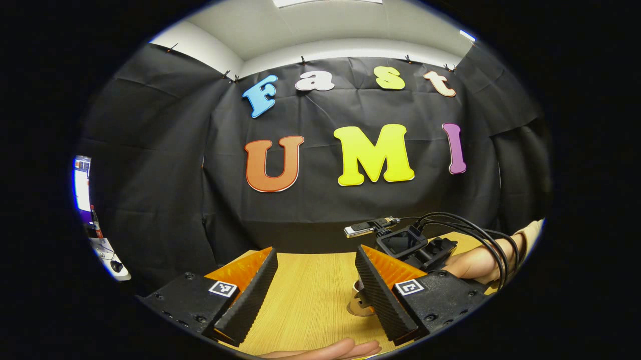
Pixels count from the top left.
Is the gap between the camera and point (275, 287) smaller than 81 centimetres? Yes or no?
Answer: Yes.
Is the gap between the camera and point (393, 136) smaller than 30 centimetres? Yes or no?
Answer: No.
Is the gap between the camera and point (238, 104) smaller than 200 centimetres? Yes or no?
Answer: Yes.
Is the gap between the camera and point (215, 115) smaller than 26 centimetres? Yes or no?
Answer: No.
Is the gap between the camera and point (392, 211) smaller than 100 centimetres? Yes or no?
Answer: Yes.
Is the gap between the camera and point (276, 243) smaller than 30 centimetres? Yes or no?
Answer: No.
